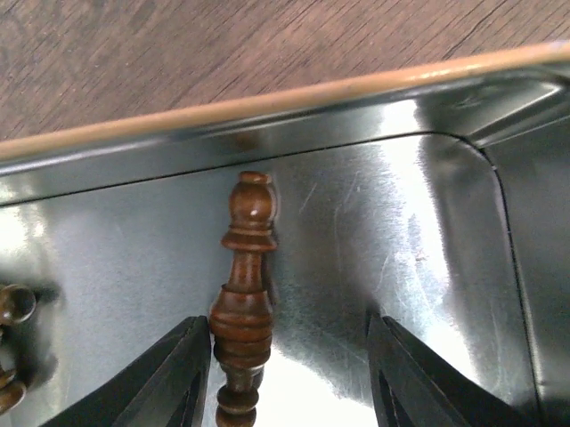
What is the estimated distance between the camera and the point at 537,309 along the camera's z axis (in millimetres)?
87

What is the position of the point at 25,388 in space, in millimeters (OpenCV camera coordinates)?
(-78, 53, 104)

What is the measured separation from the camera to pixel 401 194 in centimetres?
9.8

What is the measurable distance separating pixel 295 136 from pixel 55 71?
0.295 ft

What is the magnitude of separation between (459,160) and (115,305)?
11.0 cm

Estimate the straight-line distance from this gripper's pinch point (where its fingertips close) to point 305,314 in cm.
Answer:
1.0

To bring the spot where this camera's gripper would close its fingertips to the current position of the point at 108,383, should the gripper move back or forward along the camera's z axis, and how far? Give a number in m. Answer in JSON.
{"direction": "back", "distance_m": 0.036}

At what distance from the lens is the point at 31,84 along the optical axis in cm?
11.2

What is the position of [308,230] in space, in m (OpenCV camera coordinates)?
(0.007, 0.005, 0.101)

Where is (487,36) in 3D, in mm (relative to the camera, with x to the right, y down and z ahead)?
(59, -51, 99)

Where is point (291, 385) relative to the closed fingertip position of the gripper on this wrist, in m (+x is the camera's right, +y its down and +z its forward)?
(0.001, 0.017, 0.008)

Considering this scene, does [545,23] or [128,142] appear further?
[545,23]

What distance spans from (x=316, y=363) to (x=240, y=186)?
57mm

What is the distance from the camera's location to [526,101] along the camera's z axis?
6.2 centimetres

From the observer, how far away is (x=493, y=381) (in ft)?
0.31

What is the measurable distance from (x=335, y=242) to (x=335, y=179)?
0.060 feet

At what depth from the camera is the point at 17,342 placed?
10.9 cm

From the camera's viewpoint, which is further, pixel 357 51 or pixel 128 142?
pixel 357 51

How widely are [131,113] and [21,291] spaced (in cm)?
6.2

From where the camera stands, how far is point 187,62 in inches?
4.23

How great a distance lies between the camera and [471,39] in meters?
0.10

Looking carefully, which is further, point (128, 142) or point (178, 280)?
point (178, 280)

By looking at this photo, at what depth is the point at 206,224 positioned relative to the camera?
0.340 feet

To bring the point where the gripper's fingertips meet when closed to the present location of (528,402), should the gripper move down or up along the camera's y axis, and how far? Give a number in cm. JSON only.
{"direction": "down", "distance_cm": 1.7}
